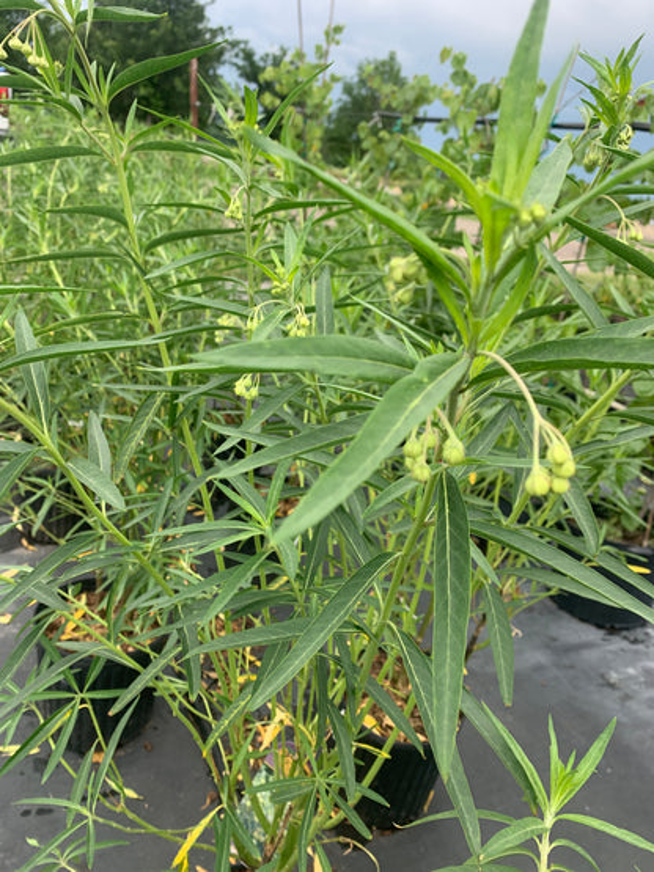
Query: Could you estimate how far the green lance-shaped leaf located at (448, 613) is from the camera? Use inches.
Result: That's 14.2 in.
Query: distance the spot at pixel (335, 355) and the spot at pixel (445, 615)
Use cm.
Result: Around 13.1 cm, point to point.
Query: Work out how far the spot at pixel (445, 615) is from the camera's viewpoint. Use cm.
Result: 36.1 cm, roughly.
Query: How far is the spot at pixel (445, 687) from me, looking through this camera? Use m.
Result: Approximately 0.353 m.
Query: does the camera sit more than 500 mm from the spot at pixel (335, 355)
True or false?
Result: false
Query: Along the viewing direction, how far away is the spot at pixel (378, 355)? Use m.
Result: Its depth is about 0.337 m.
